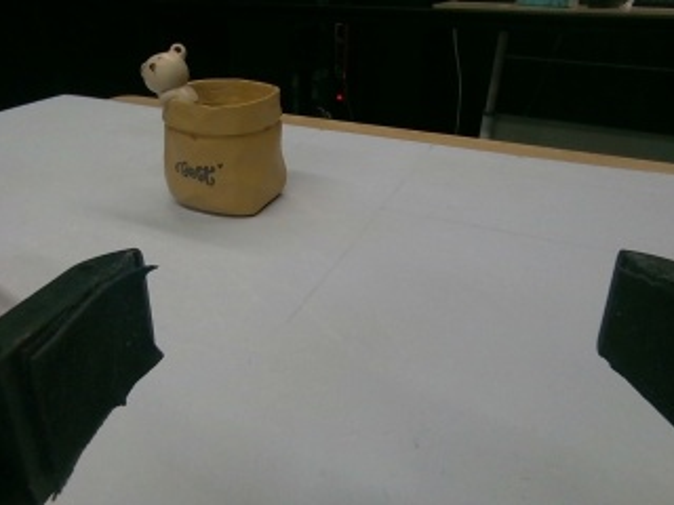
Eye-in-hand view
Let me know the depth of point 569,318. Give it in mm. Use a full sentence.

Point 569,318 lies at roughly 225 millimeters from the camera.

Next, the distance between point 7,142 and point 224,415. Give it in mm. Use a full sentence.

Point 224,415 lies at a distance from point 7,142 of about 426 millimeters.

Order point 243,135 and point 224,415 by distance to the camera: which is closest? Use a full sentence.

Of point 243,135 and point 224,415, the one in front from the camera's view is point 224,415.

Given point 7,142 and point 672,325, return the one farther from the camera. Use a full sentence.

Seen from the camera, of point 7,142 and point 672,325 the further one is point 7,142.

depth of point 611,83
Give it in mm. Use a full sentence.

The range from the camera to point 611,83 is 1473 millimeters.

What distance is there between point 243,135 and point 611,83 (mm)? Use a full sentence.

The 3D distance between point 243,135 and point 611,83 comes to 1593 millimeters.

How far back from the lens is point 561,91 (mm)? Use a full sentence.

From the viewpoint of this photo, point 561,91 is 1542 millimeters away.

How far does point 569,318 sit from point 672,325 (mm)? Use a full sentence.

The estimated distance from point 569,318 to point 672,325 is 162 millimeters.

